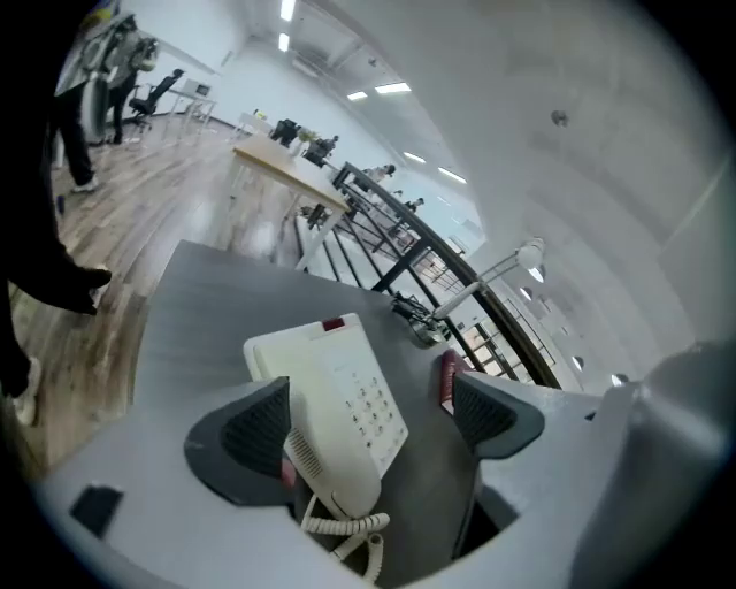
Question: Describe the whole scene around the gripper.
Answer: A gripper with two dark, ridged fingers is held over a dark grey tabletop with a pale corded object that has a keypad on it. A white lamp stands near the edge of the table beside a dark railing. Beyond it is a bright room with a wood-look floor, tables, an office chair and a few people.

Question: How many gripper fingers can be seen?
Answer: Two

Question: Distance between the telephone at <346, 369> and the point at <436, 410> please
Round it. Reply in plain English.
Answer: 0.28 metres

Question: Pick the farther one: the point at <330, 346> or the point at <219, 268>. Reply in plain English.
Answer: The point at <219, 268>, I'd say.

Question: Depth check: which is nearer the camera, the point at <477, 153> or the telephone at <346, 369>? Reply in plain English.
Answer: Looks like the telephone at <346, 369>.

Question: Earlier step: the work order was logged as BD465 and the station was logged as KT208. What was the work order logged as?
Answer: The work order was logged as BD465.

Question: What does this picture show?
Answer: A wide-angle view from a gripper shows a cream-coloured desk phone on a dark table in a large, bright room.

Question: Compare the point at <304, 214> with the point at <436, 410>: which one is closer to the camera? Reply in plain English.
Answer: The closer one is the point at <436, 410>.

